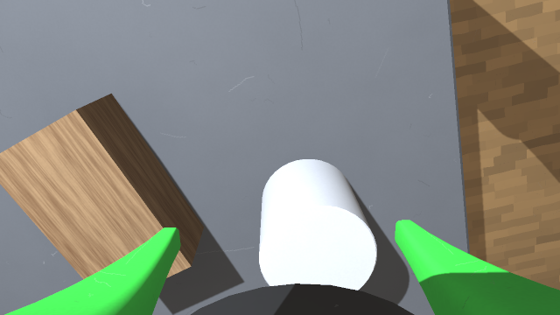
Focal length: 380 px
Looking through the camera, the block at (x=97, y=189) is about 14.9 centimetres away.
The distance of the spot at (x=125, y=31) from the block at (x=97, y=189) is about 6.7 centimetres.
Straight-line distance, the cylinder at (x=314, y=228) to the spot at (x=375, y=56): 8.1 centimetres.
From the camera's viewpoint, the closer of the spot at (x=94, y=211) and the spot at (x=248, y=203) is the spot at (x=94, y=211).
